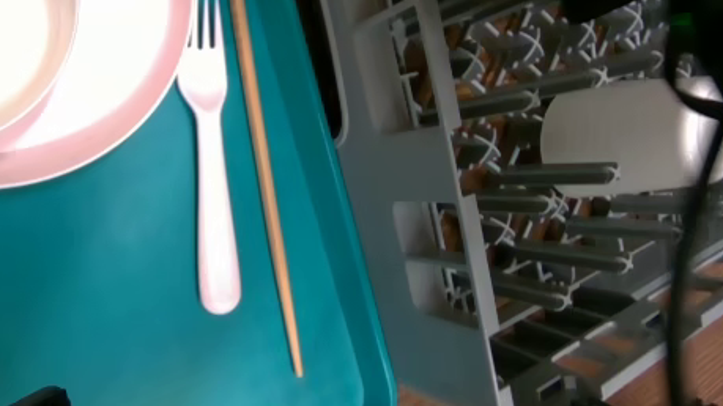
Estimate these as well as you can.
**Question:** Work out which of the point at (484, 73) and the point at (320, 98) is closer to the camera.
**Answer:** The point at (320, 98) is the nearer one.

**Question:** Farther one, the point at (479, 88) or the point at (186, 8)?
**Answer:** Looks like the point at (479, 88).

**Question:** Between the point at (320, 98) and the point at (484, 73), how far is it?
**Answer:** My estimate is 12.5 cm.

**Question:** Does the camera see the point at (539, 395) from a shorter distance than the point at (32, 18)?
**Answer:** Nope.

**Question:** Where along the depth axis is the point at (443, 140), counting from the camera?
**Answer:** Roughly 22.3 cm from the viewpoint.

